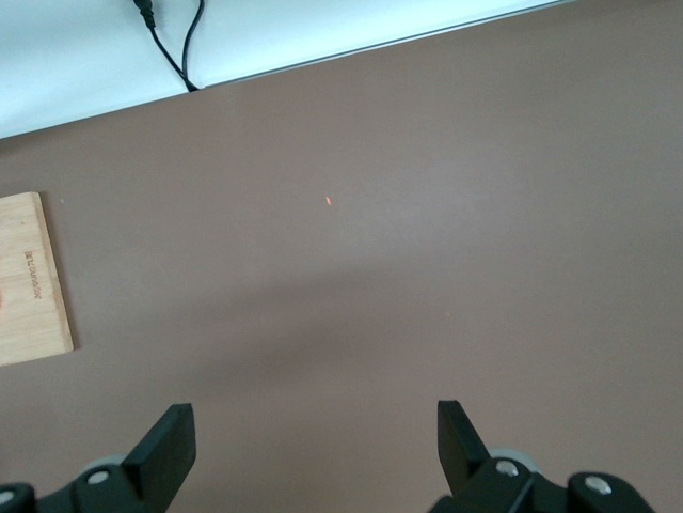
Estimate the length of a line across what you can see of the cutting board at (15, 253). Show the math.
Physical size ≈ 23.4 cm
Edges: (3, 197), (37, 357)
Size in pixels = √((37 - 3)² + (357 - 197)²) = 164 px
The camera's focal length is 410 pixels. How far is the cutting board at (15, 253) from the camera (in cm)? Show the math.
Distance from the camera = focal length × physical size / size in pixels = 410 × 23.4 / 164 = 58.5 cm
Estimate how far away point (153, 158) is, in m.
0.592
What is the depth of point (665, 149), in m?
0.556
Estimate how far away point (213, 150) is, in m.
0.587
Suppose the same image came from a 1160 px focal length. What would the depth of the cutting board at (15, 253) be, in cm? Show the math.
Distance from the camera = focal length × physical size / size in pixels = 1160 × 23.4 / 164 = 165.5 cm
